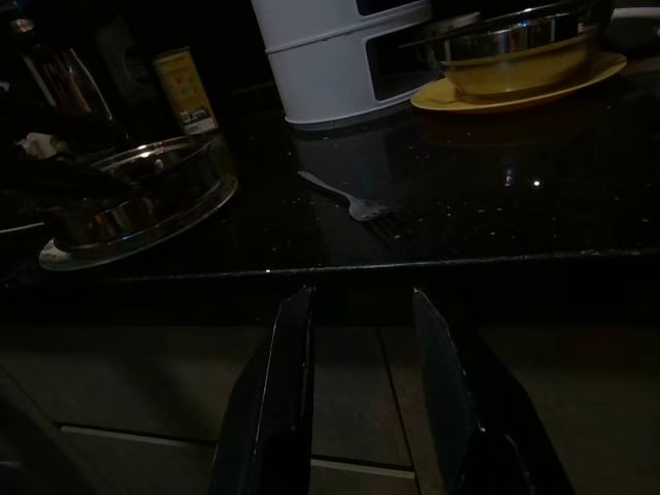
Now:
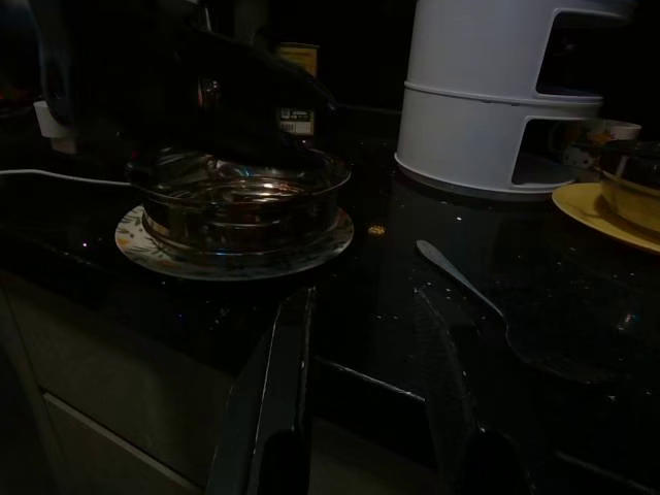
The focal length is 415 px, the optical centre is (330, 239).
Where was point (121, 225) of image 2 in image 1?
[43, 251]
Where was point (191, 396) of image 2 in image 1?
[159, 365]
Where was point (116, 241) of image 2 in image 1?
[39, 263]
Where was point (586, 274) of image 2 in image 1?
[429, 147]
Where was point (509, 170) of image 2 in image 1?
[371, 90]
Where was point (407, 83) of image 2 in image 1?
[267, 49]
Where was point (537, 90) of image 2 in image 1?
[361, 13]
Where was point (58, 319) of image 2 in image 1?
[36, 353]
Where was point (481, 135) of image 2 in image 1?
[335, 70]
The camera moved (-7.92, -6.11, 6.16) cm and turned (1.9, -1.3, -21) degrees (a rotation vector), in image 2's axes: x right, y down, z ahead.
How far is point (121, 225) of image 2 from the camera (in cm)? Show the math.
In image 1: (43, 251)
Lens distortion: small
With the camera's turn undone = (43, 251) rotated by (-1.9, 1.3, 21) degrees = (69, 164)
Parallax in y = 164 − 225 = -61 px
Pixels from centre = 164 − 239 = -75 px
Depth = (focal length × move down − pixels from centre × move ahead) / parallax = (415 × (-6.11) − (-75) × 6.16) / (-61) = (-2535.65 − (-462)) / (-61) = -2073.65 / (-61) = 34.0 cm
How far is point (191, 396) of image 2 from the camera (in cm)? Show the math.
In image 1: (159, 365)
Lens distortion: small
With the camera's turn undone = (159, 365) rotated by (-1.9, 1.3, 21) degrees = (132, 310)
Parallax in y = 310 − 396 = -86 px
Pixels from centre = 310 − 239 = 71 px
Depth = (focal length × move down − pixels from centre × move ahead) / parallax = (415 × (-6.11) − 71 × 6.16) / (-86) = (-2535.65 − 437.36) / (-86) = -2973.01 / (-86) = 34.6 cm
